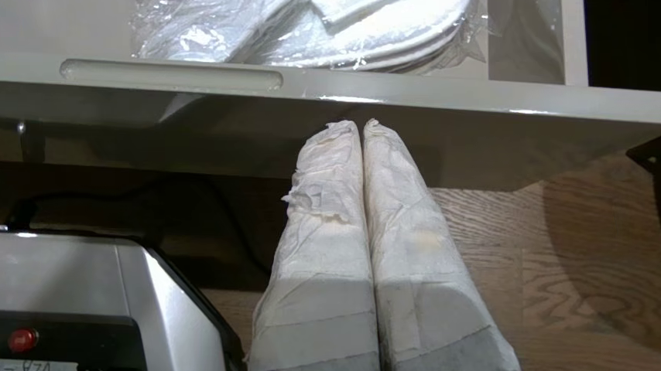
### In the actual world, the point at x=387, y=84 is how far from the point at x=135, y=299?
approx. 17.3 in

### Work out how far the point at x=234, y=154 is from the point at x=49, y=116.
approx. 5.1 in

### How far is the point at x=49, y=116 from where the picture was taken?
approx. 12.5 in

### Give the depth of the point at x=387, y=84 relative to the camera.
approx. 10.6 in

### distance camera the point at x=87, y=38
approx. 19.2 in

